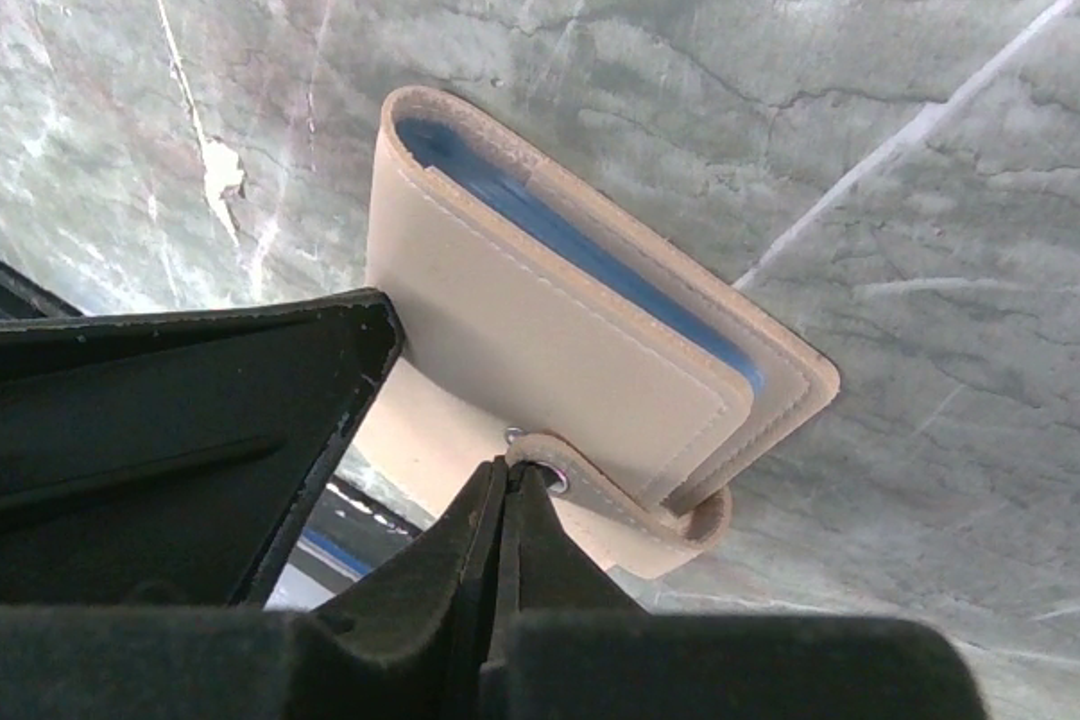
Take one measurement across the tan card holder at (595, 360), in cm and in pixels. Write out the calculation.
True span: about 8.5 cm
Edges: (367, 248), (730, 504)
Span in the image = sqrt((730 - 367)^2 + (504 - 248)^2) = 444 px
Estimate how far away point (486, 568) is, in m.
0.09
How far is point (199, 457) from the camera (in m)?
0.12
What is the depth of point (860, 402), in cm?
12.1
